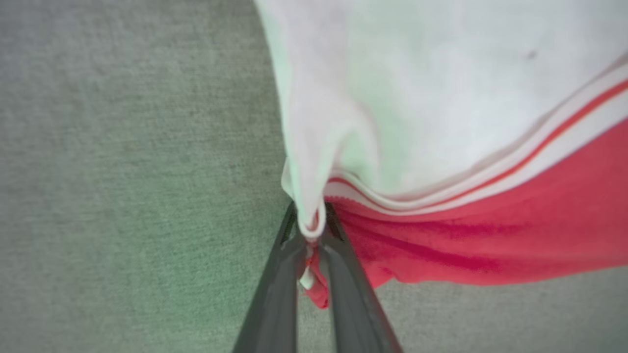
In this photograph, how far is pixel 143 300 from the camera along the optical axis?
0.292 ft

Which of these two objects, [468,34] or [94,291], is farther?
[94,291]

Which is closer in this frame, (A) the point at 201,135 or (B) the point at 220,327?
(A) the point at 201,135

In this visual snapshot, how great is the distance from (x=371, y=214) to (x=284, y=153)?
0.116 feet

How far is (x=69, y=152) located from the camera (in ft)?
0.237

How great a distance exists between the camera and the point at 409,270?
88mm

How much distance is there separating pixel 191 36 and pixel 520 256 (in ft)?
0.437

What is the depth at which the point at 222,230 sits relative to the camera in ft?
0.267

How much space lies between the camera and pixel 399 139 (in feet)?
0.227

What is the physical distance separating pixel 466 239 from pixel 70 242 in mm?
140

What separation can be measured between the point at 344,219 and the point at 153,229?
0.065 m

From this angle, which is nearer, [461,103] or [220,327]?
[461,103]

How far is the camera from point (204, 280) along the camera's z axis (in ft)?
0.286

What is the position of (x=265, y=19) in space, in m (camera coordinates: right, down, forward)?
(-0.013, -0.040, 0.064)

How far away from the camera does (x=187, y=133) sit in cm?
7.2

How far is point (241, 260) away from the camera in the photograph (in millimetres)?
85

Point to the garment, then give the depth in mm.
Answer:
[490, 236], 84 mm

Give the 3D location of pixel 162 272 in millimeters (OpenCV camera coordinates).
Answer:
(-54, 38, 85)
